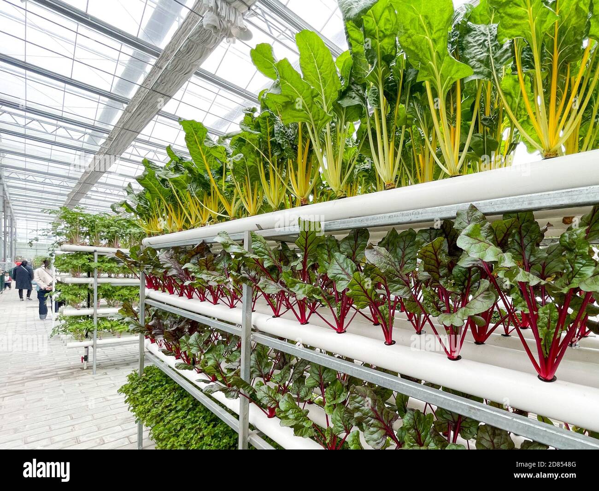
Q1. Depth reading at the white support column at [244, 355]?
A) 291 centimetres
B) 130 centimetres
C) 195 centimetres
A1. C)

